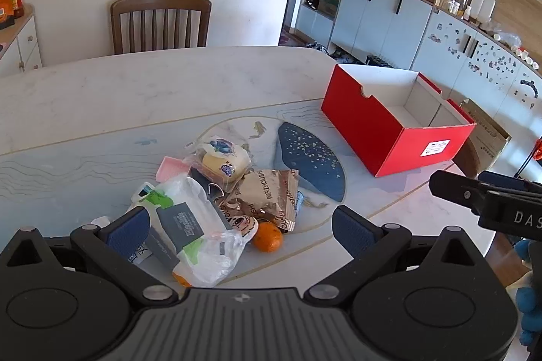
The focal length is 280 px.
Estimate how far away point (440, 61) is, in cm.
168.7
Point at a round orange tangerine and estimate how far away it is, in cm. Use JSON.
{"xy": [267, 237], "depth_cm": 30.1}
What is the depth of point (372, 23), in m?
2.203
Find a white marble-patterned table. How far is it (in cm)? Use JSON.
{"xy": [101, 85], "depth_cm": 53.4}
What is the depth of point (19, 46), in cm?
72.7
